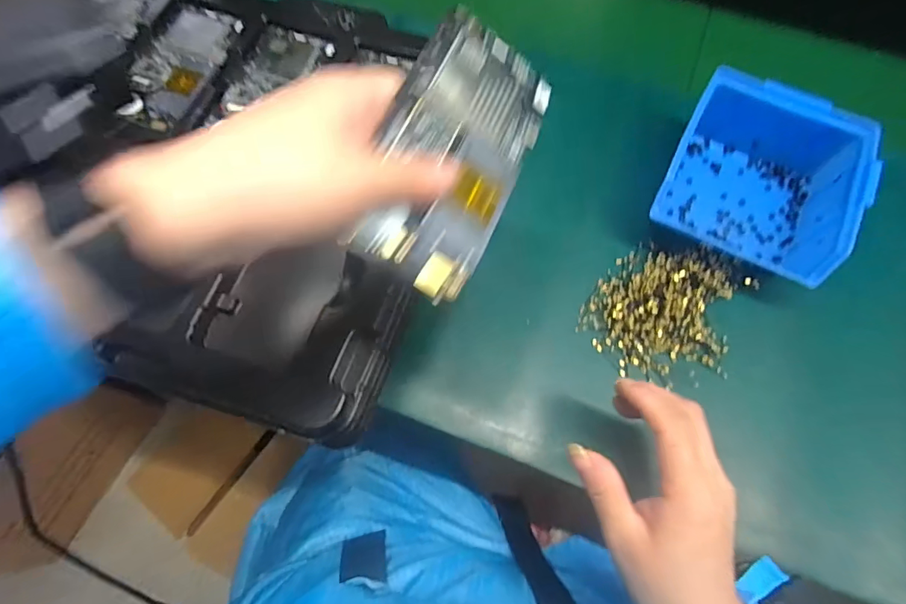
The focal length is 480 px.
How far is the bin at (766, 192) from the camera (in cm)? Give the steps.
Opposite edges: (680, 138), (864, 217)
Real size ≈ 15.3 cm
Size in the image = sqrt((864 - 680)^2 + (217 - 138)^2) = 200 px
Distance = focal length * real size / size in the image = 480 * 15.3 / 200 = 36.7 cm
